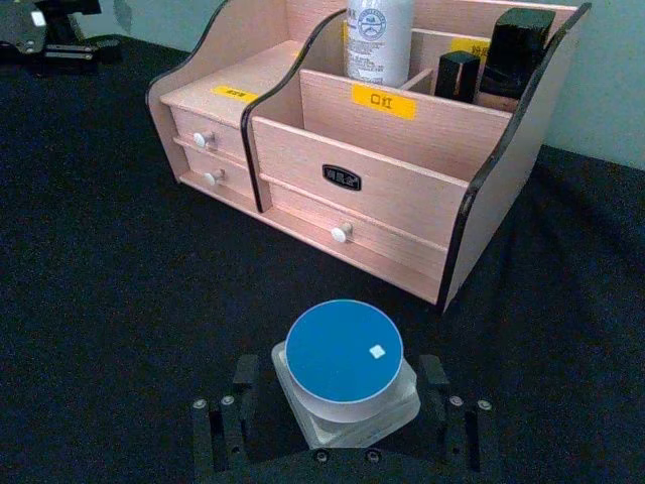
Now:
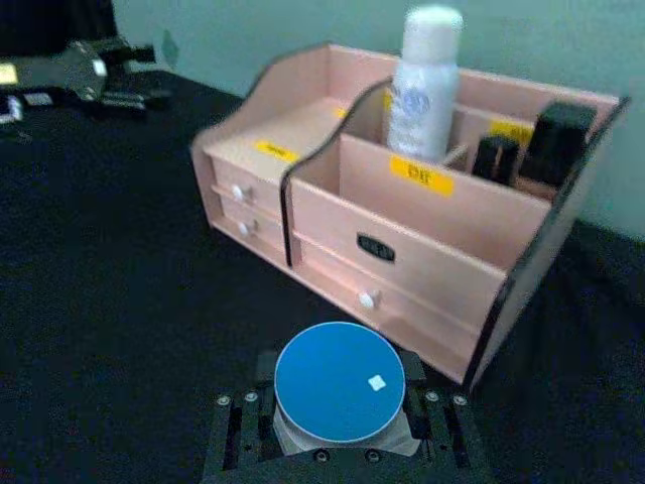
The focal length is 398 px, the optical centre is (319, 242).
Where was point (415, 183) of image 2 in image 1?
[378, 108]
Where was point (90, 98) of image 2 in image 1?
[30, 51]
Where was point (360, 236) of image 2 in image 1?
[326, 168]
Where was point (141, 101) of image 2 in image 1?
[88, 52]
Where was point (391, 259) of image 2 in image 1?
[358, 187]
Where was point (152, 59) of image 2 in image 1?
[97, 9]
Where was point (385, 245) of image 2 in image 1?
[351, 173]
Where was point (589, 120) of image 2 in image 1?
[547, 22]
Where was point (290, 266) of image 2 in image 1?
[261, 212]
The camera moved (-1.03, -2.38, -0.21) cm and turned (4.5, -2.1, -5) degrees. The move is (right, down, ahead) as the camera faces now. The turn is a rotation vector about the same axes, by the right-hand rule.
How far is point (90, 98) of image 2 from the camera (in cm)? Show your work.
Same point in image 1: (30, 51)
Lens distortion: small
Without the rotation = (30, 51) rotated by (-4.5, 2.1, 5) degrees = (76, 70)
Disparity in y = 70 - 98 = -28 px
Pixels from centre = 70 - 242 = -172 px
Depth = (focal length * move down - pixels from centre * move ahead) / disparity = (398 * (-2.38) - (-172) * (-0.21)) / (-28) = (-947.24 - 36.12) / (-28) = -983.36 / (-28) = 35.1 cm
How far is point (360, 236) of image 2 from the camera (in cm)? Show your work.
Same point in image 1: (326, 168)
Lens distortion: small
Without the rotation = (326, 168) rotated by (-4.5, 2.1, 5) degrees = (345, 201)
Disparity in y = 201 - 236 = -35 px
Pixels from centre = 201 - 242 = -41 px
Depth = (focal length * move down - pixels from centre * move ahead) / disparity = (398 * (-2.38) - (-41) * (-0.21)) / (-35) = (-947.24 - 8.61) / (-35) = -955.85 / (-35) = 27.3 cm
